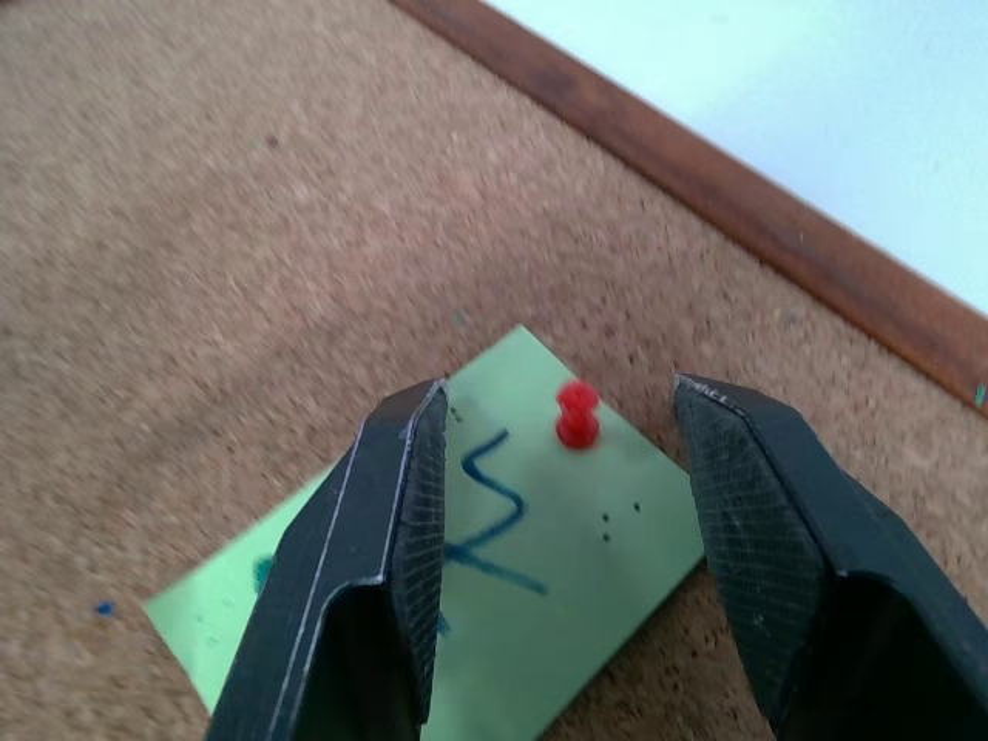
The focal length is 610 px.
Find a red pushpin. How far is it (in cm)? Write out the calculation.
Location: (576, 417)
Endpoints: (578, 378), (578, 450)
Span in pixels = 450 - 378 = 72 px
Actual span: about 1.3 cm
Depth = focal length * actual span / span in pixels = 610 * 1.3 / 72 = 11.0 cm
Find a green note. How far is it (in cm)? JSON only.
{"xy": [463, 595], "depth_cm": 9.1}
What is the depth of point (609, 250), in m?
0.126
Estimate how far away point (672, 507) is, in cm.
9.7
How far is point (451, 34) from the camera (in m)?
0.167
